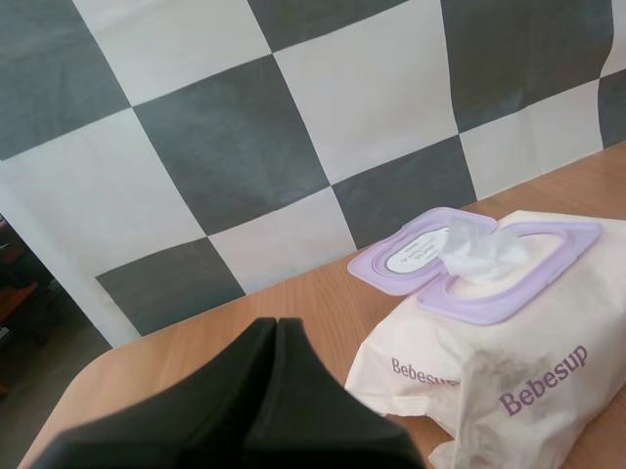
Relative to the spot at pixel 352,134, the spot at pixel 21,374 is further back by 149.7 centimeters.
Given the spot at pixel 585,103 and the spot at pixel 311,22, the farther one from the lens is the spot at pixel 585,103.
The camera is separated from the spot at pixel 162,253 by 44.6 centimeters.
Measured point to point, the spot at pixel 21,374 and the spot at pixel 352,134 are 230.4 centimeters apart.
The spot at pixel 603,369 appears at a camera distance of 18.8 centimeters.
Along the camera's viewing axis, the spot at pixel 81,332 is 202.8 centimeters out.
distance from the spot at pixel 585,103 to the spot at pixel 603,369 is roughly 34.3 centimeters
